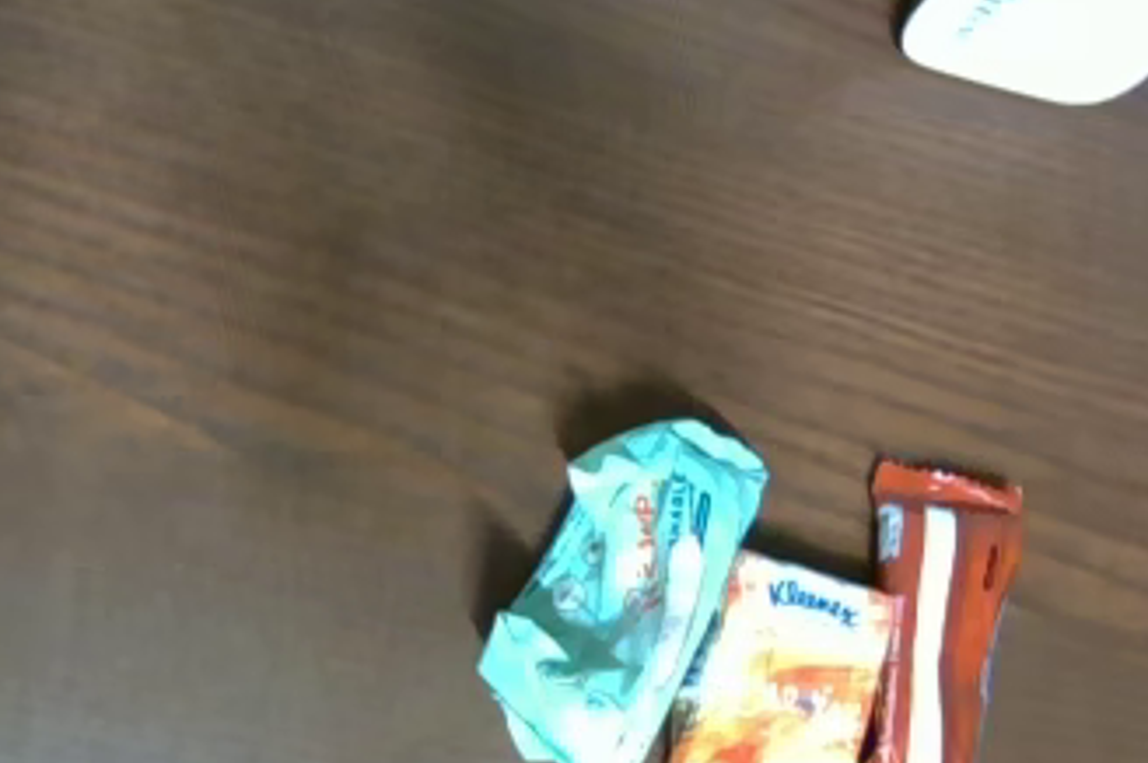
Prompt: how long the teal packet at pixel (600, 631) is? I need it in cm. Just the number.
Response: 10.8

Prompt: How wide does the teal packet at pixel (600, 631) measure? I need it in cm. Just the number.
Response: 5.0

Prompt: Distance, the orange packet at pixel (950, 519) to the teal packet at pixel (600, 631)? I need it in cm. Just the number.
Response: 12.5

